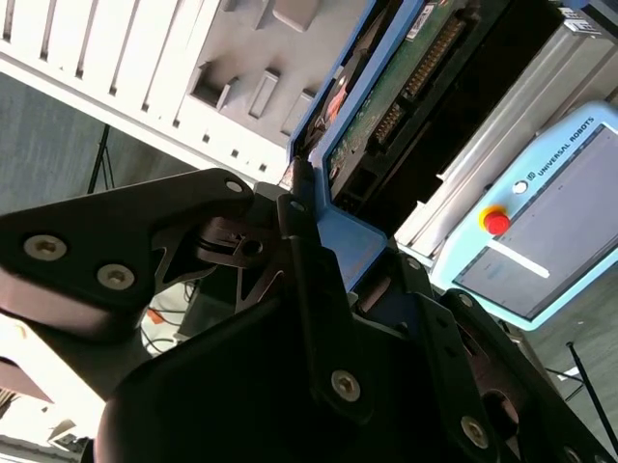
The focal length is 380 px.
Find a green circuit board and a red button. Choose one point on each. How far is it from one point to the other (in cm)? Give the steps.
Green circuit board: pixel (436, 28), depth ≈ 11.3 cm
Red button: pixel (496, 222), depth ≈ 46.6 cm
Difference in the image plane ≈ 20.0 cm
Depth difference = 46.6 − 11.3 = 35.3 cm
Total distance = √(difference in the image plane² + depth difference²) = √(20.0² + 35.3²) = 40.6 cm
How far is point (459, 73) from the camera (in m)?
0.109
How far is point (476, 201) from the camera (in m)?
0.514
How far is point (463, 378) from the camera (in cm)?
8.5
